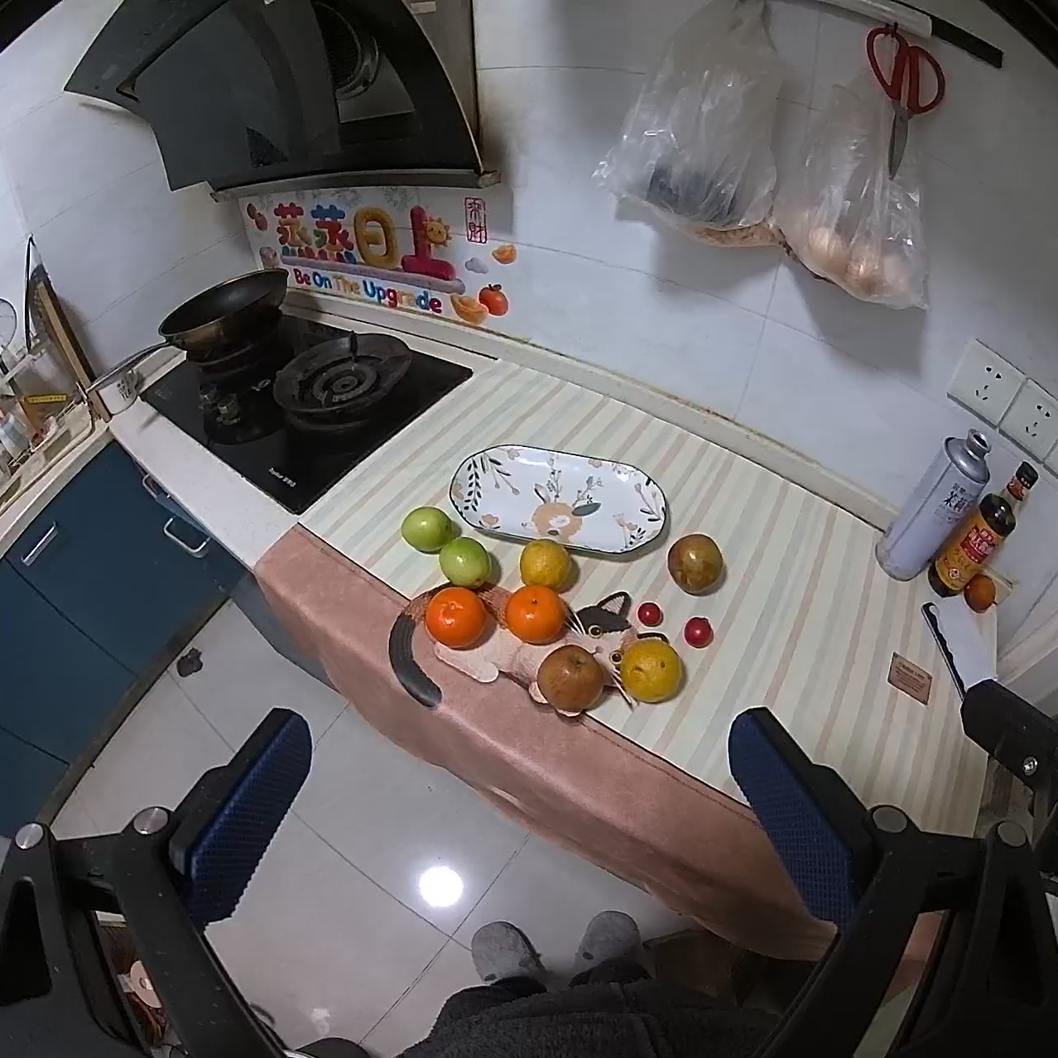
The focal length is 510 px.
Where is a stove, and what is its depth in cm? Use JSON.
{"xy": [360, 387], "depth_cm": 81.3}
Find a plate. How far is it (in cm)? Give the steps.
Location: (516, 491)
Endpoints: (452, 480), (666, 517)
Apparent span = sqrt((666 - 452)^2 + (517 - 480)^2) = 217 px
Real span ≈ 28.4 cm
Depth = focal length * real span / apparent span = 510 * 28.4 / 217 = 66.7 cm
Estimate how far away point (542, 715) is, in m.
0.505
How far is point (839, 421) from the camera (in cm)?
59.2
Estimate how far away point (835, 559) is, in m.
0.614
